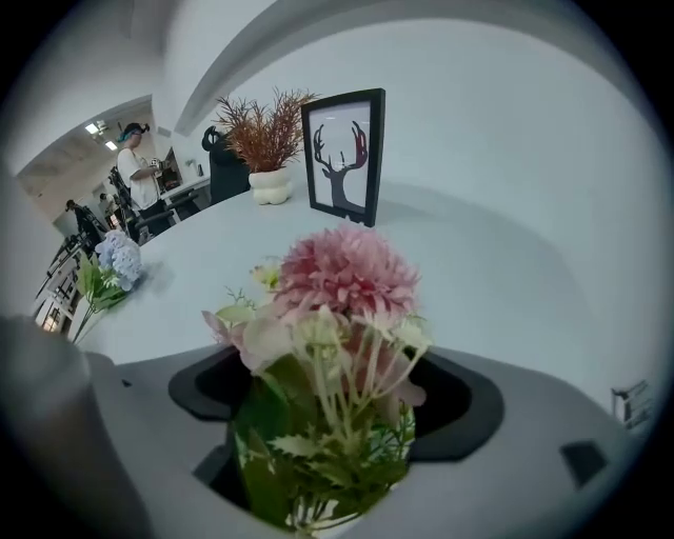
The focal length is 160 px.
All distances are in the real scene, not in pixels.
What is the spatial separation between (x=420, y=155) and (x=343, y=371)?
56.3cm

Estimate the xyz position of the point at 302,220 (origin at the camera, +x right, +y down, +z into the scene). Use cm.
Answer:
(-5.2, -9.0, 28.6)

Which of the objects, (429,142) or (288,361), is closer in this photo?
(288,361)

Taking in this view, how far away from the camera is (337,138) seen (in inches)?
8.04

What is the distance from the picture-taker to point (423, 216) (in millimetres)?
285

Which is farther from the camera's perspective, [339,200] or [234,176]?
[234,176]

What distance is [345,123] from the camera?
0.594 ft

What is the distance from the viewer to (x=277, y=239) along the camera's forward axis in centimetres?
24.1

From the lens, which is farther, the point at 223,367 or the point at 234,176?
the point at 234,176

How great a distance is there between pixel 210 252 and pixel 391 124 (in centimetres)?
58.0

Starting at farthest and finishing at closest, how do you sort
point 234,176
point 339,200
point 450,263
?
1. point 234,176
2. point 339,200
3. point 450,263

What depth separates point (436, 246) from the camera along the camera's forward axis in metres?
0.21

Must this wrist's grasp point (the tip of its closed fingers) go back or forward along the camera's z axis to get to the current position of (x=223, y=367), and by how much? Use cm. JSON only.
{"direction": "back", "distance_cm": 4.1}

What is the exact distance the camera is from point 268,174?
1.023 ft

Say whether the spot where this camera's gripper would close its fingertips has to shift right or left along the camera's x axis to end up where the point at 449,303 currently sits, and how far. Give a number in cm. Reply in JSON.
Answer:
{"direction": "right", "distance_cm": 12.8}

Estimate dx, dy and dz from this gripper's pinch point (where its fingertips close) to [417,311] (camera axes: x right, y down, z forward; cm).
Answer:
(8.8, -1.3, 2.9)

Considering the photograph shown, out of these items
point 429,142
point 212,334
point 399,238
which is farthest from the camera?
point 429,142

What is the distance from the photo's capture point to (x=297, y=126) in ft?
0.83

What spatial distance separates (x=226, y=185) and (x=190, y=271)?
0.70 m

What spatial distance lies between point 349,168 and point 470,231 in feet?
0.83

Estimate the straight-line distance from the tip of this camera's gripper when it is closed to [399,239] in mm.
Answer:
189

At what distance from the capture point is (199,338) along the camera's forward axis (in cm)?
12.2

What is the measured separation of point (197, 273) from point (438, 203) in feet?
1.69

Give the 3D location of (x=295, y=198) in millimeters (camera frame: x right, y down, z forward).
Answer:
(-91, -181, 384)

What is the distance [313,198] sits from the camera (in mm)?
312

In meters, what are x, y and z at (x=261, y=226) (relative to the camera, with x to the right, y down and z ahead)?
(-0.129, -0.079, 0.280)

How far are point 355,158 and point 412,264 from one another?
0.17 meters
